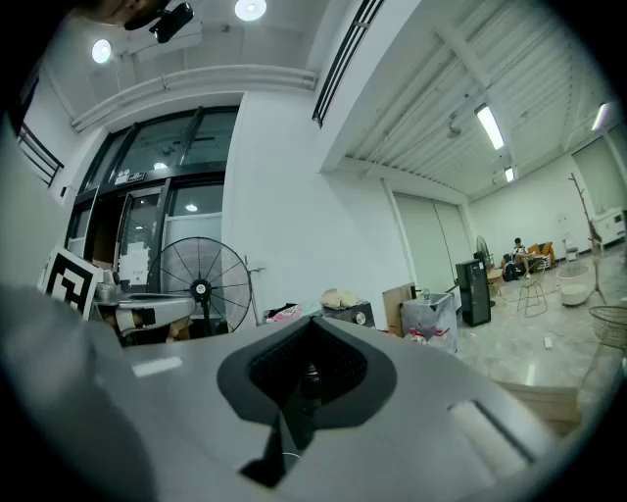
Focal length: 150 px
1. How far is the spot at [228, 310] from where the picture was taken? Use metres.
1.07 m.
2. Work out how far the spot at [433, 234] is from the camera's viewpoint. Use metres.
2.53 m.
3. Kindly provide the distance between the spot at [287, 112] and the spot at [228, 310]. Use metres.
2.92 m.
4. From this vantage point, how far off is the spot at [285, 259]? Use metres.
1.41 m.
5. Give me the range from the camera to the spot at [220, 254]. Use metres.
1.04 m.
